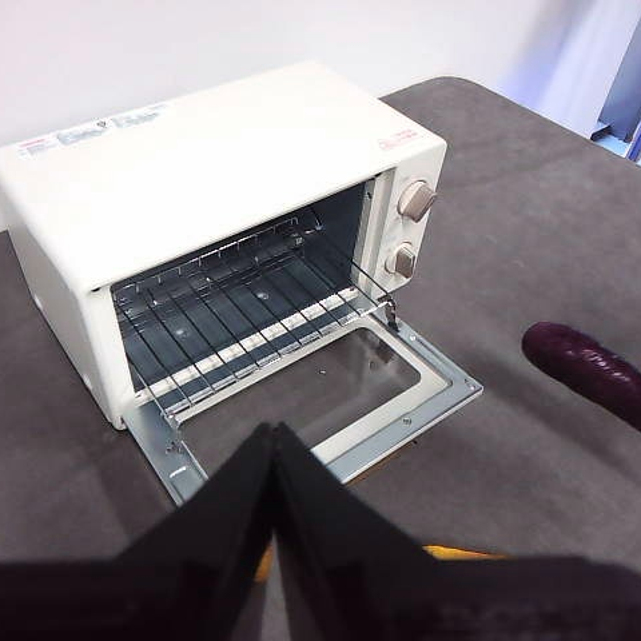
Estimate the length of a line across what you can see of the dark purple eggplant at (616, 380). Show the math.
True size ≈ 4.1 cm
Endpoints: (601, 405), (628, 363)
Size in pixels = sqrt((628 - 601)^2 + (405 - 363)^2) = 50 px
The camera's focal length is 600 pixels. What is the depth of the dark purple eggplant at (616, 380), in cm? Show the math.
Depth = focal length * true size / size in pixels = 600 * 4.1 / 50 = 49.2 cm
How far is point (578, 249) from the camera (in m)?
0.775
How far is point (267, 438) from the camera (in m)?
0.120
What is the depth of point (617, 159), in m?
0.922
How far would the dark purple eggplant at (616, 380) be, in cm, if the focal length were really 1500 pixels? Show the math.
Depth = focal length * true size / size in pixels = 1500 * 4.1 / 50 = 123.0 cm
